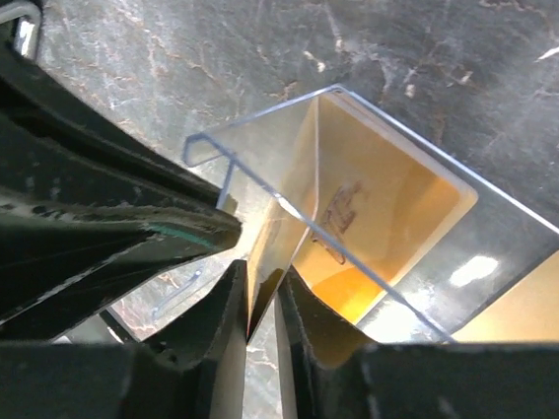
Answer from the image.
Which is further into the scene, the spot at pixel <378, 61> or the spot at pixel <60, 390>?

Of the spot at pixel <378, 61> and the spot at pixel <60, 390>, the one with the larger depth is the spot at pixel <378, 61>.

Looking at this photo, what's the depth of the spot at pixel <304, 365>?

The depth of the spot at pixel <304, 365> is 0.061 m.

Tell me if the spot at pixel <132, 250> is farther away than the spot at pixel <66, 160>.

Yes.

